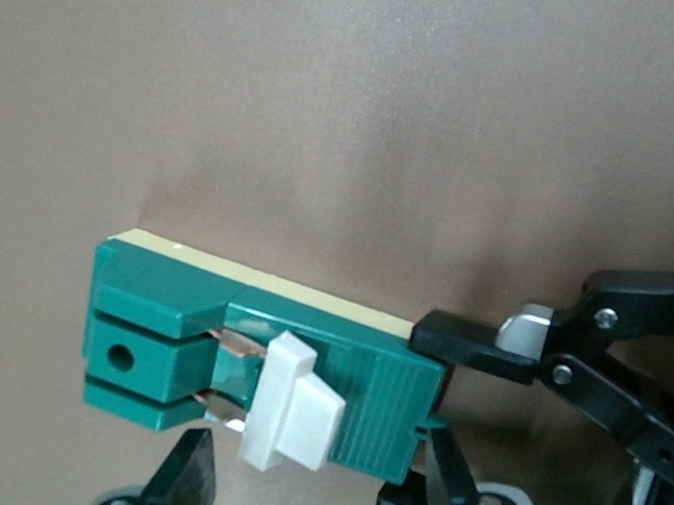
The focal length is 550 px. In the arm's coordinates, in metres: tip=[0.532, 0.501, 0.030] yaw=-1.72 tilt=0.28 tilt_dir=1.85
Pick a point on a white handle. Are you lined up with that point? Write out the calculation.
White handle: pixel (291, 404)
Going straight down, the gripper lands at: (323, 449)
Error right in the image: about -0.004 m
Error up in the image: about 0.022 m
Image right, in the arm's axes = (cos(yaw), sin(yaw)) = (cos(-1.72), sin(-1.72)) = (-0.149, -0.989)
Image up, in the arm's axes = (-sin(yaw), cos(yaw)) = (0.989, -0.149)
Move = error right * image right + error up * image up = -0.004 * (-0.149, -0.989) + 0.022 * (0.989, -0.149) = (0.022, 0.001) m
Goal = tip + move = (0.532, 0.501) + (0.022, 0.001) = (0.554, 0.502) m
Distance to move = sqrt(0.022^2 + 0.001^2) = 0.022 m
Lined up (within 0.02 m)? 0.022 >= 0.02, so no
